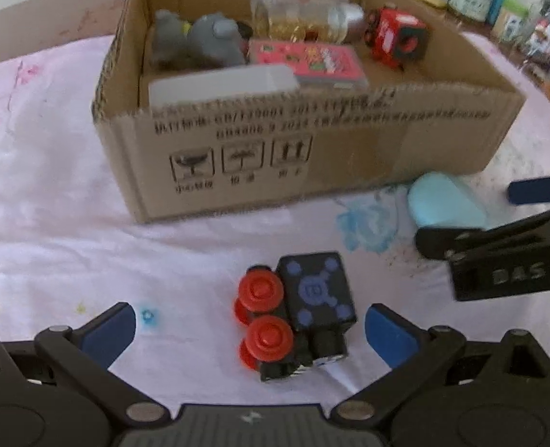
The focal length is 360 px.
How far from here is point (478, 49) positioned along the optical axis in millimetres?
209

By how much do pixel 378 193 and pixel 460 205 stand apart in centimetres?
5.3

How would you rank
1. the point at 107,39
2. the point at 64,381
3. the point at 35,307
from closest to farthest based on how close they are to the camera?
the point at 64,381
the point at 35,307
the point at 107,39

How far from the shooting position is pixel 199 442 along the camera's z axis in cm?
5.0

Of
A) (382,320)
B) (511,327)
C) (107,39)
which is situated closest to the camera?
(382,320)

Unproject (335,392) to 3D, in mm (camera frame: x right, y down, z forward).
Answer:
(28, 77, 149)

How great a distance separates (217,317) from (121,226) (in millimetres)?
74

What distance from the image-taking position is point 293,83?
0.186 m

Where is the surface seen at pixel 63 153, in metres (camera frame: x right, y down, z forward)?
(-0.145, -0.048, 0.212)

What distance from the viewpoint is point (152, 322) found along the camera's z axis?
0.523ft

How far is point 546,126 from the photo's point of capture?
0.303 metres

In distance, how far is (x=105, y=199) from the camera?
0.640ft

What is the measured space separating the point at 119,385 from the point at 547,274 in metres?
0.139

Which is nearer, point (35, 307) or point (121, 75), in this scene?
point (35, 307)

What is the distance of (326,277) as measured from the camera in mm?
153

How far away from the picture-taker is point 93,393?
0.061 m

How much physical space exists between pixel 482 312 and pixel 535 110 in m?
0.294

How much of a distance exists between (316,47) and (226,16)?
125 millimetres

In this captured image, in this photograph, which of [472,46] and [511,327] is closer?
[511,327]

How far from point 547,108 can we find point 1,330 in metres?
0.548

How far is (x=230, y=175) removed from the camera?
17.4 centimetres

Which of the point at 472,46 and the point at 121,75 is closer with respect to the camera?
the point at 121,75

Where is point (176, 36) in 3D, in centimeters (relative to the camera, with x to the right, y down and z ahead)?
(-6.9, -13.5, 22.5)
